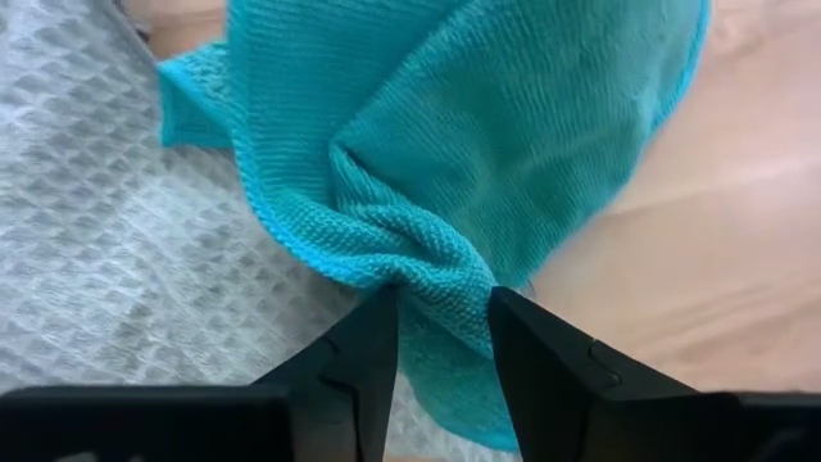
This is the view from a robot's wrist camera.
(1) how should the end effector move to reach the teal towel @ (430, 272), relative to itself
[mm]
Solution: left: 6, up: 9, forward: 2
